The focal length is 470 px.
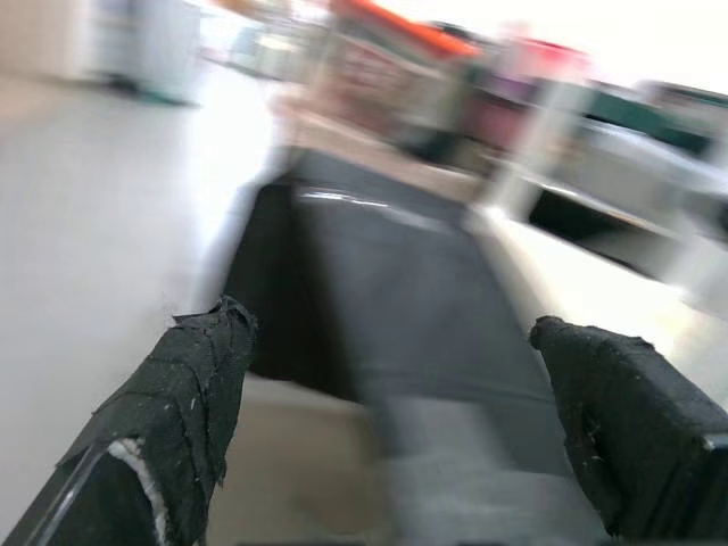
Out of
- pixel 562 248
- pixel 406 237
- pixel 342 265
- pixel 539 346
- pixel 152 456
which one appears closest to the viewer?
pixel 152 456

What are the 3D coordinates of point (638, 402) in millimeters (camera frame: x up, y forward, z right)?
(-19, 71, 42)

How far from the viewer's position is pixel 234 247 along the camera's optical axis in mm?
847

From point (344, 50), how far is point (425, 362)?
0.904 meters

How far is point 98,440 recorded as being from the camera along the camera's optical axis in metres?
0.057

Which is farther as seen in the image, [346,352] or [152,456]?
[346,352]

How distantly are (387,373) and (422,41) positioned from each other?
3.176 ft

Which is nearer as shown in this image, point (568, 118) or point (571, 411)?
point (571, 411)

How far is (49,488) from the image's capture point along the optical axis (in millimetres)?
53

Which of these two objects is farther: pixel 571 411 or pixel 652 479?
pixel 571 411

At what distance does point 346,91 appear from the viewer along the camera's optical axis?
1071 millimetres

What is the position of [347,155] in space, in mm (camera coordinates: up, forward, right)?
(293, 1108, -50)

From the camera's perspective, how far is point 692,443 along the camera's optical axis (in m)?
0.061

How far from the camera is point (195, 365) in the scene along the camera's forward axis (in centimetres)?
7.3

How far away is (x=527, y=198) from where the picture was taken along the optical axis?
94.9 cm

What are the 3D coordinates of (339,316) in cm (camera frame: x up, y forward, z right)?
(-3.2, 36.0, -2.3)

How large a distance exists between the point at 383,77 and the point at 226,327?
3.574ft

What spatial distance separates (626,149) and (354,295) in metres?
0.731

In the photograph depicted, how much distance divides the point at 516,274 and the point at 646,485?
0.557 meters

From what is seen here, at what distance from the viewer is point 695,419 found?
0.063 m

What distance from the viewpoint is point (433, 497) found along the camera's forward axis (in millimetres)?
230

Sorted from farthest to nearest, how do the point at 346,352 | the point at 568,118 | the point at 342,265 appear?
1. the point at 568,118
2. the point at 342,265
3. the point at 346,352

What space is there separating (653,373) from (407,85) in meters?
1.118
